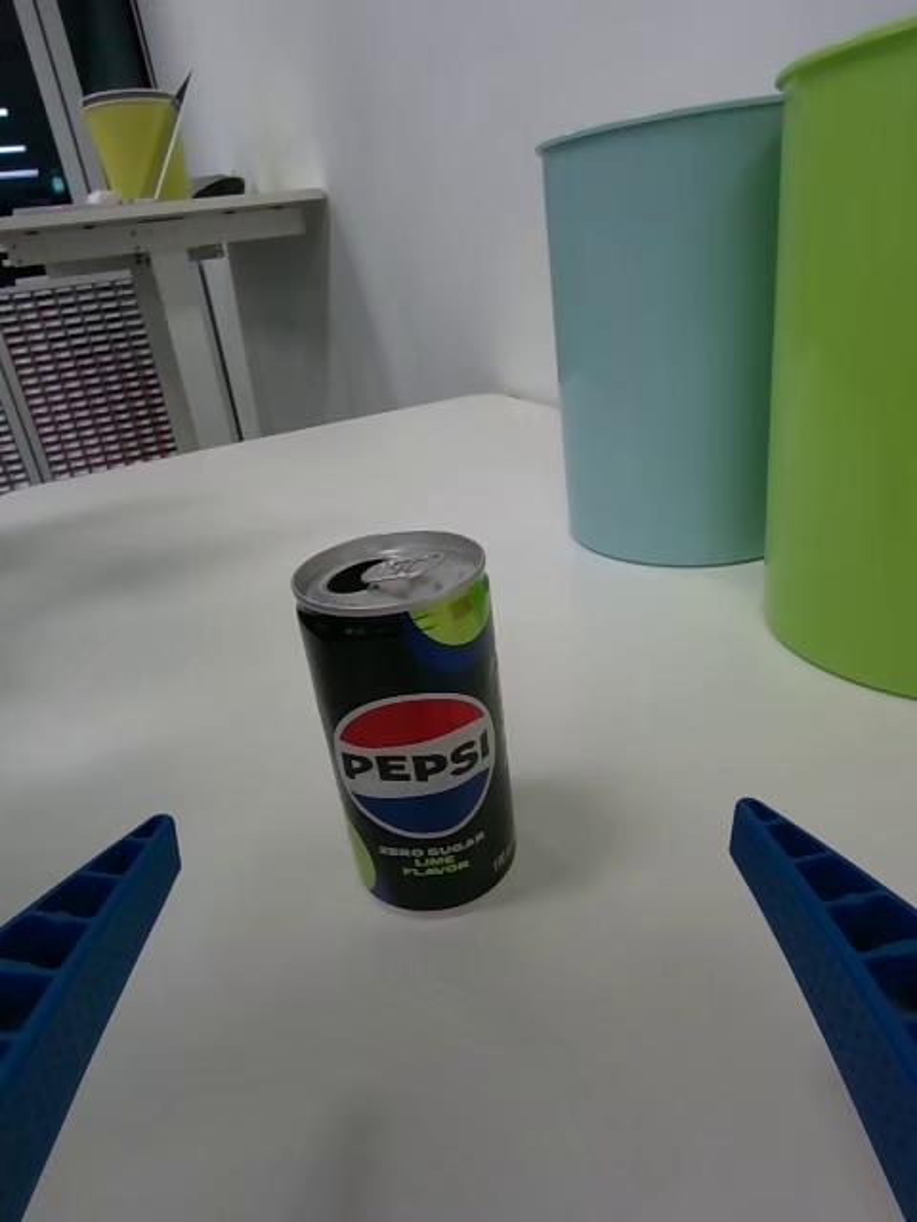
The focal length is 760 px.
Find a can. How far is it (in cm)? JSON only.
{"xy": [402, 659], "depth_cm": 18.3}
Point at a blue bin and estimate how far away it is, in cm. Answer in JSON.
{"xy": [663, 264], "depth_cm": 35.3}
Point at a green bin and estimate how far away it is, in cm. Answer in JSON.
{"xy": [841, 482], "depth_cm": 28.0}
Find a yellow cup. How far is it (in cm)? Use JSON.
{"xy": [132, 138], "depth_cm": 156.0}
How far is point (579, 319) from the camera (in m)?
0.396
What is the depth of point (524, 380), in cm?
92.5
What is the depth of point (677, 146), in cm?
32.8
